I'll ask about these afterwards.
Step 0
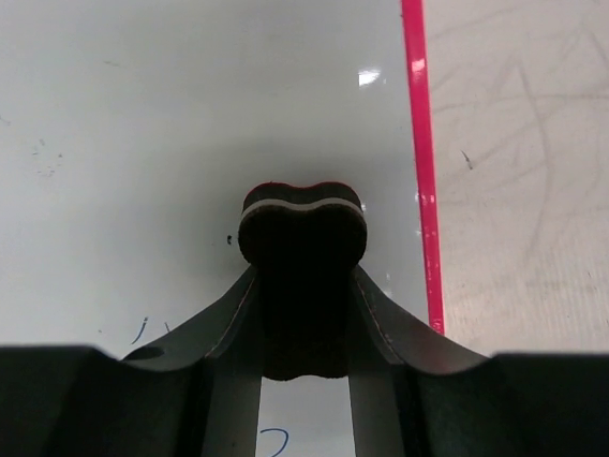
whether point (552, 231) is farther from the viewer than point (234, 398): yes
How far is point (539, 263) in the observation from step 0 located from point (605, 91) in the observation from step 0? 4.6 inches
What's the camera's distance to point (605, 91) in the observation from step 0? 10.2 inches
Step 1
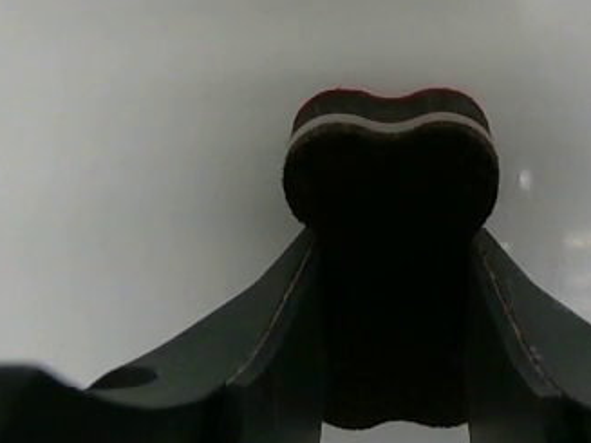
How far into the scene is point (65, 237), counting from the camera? 7.3 inches
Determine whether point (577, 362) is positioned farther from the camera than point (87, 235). no
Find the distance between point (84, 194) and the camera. 7.1 inches
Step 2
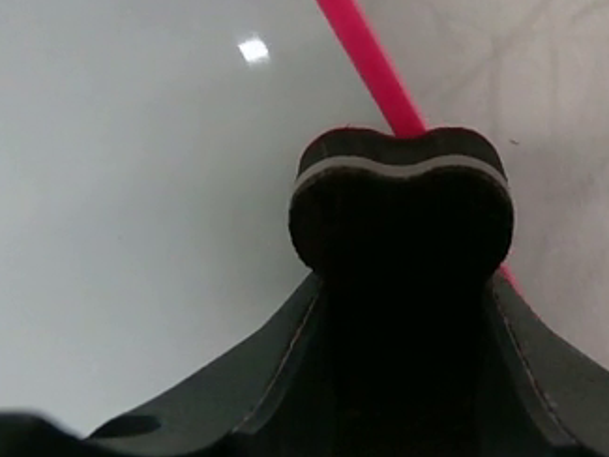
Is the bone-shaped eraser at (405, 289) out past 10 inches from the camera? no
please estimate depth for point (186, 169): 6.8 inches
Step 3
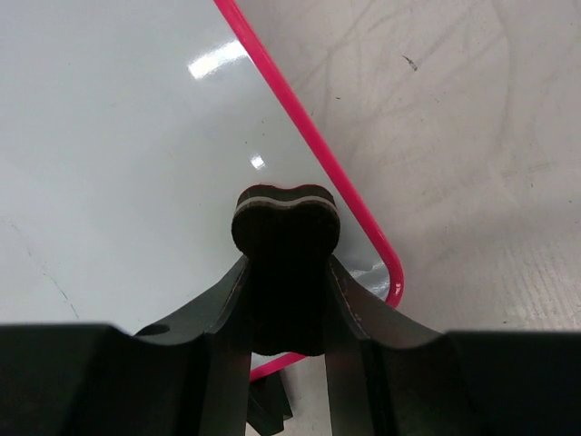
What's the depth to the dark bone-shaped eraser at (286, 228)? 5.0 inches
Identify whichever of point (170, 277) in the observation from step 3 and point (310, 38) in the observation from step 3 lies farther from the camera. point (310, 38) in the observation from step 3
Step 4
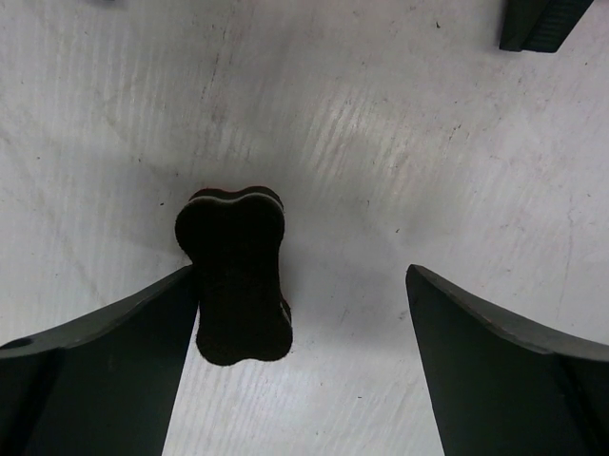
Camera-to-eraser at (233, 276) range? 5.6 inches
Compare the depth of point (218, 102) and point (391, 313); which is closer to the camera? point (218, 102)
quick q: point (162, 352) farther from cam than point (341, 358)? no
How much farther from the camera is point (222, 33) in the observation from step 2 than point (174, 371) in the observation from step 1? 3.0 inches
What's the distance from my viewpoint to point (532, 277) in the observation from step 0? 9.7 inches
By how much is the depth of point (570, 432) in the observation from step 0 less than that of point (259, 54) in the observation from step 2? 4.9 inches
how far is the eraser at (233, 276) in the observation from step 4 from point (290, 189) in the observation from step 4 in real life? 1.7 inches
